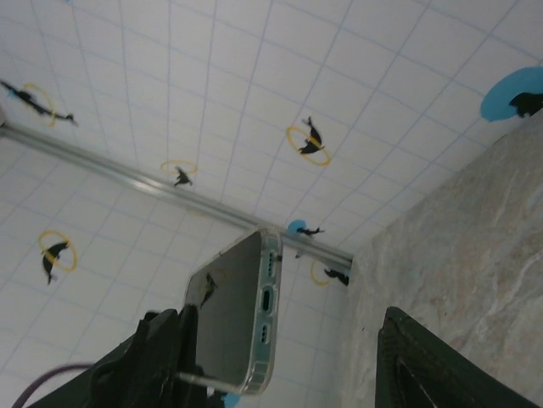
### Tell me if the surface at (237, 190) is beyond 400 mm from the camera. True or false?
True

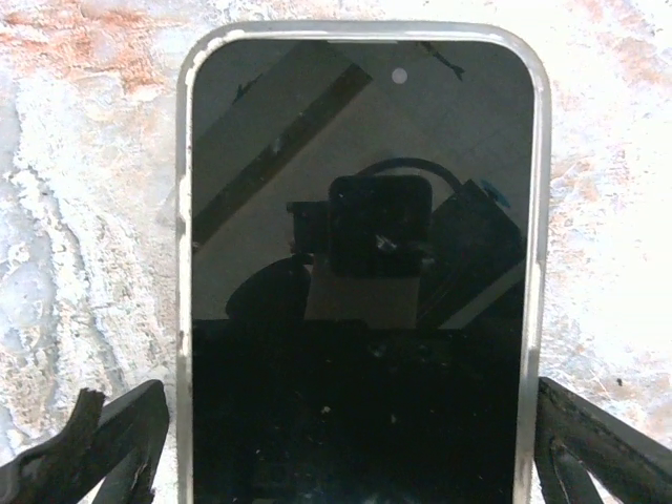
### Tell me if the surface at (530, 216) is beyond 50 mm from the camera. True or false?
True

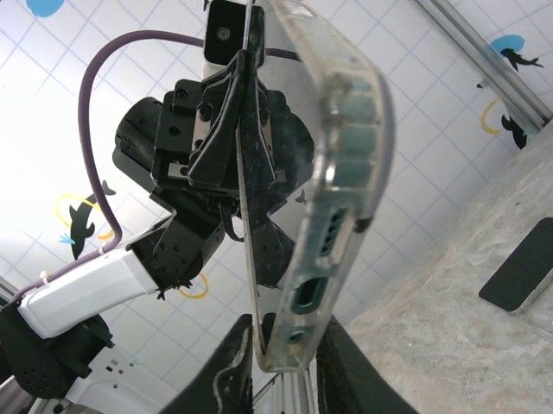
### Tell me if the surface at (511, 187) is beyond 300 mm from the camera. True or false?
True

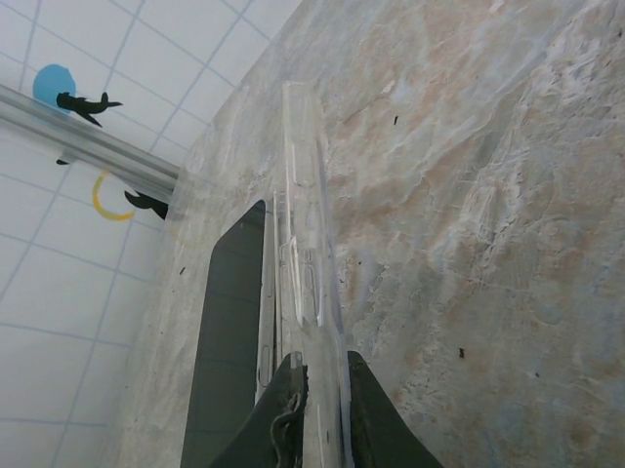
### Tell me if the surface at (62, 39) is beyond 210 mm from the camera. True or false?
True

